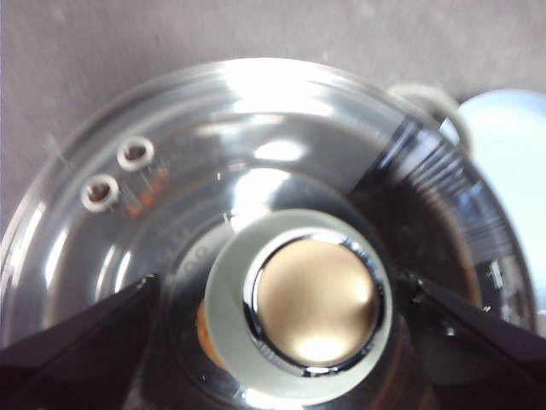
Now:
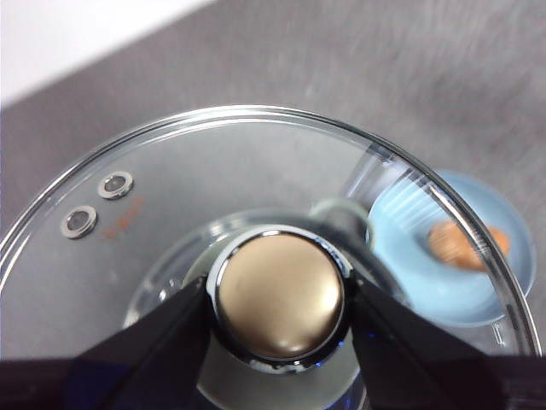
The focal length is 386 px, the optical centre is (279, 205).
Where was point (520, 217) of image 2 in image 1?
out of view
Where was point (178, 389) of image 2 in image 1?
on the gripper
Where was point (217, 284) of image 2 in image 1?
moved
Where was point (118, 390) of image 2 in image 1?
on the gripper
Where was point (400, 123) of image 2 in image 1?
[501, 17]
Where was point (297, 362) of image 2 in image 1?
moved
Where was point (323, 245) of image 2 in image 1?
moved
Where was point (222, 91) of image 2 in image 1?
out of view
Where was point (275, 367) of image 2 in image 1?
moved
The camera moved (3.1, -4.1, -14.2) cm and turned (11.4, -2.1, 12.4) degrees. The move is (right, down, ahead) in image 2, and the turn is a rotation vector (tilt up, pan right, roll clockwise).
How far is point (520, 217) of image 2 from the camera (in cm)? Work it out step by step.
In image 1: out of view, so can't triangulate
Depth by eye ≈ 51.2 cm
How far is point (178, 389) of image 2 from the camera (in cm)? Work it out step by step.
In image 1: it moves with the camera, so can't triangulate
Depth by eye ≈ 9.4 cm
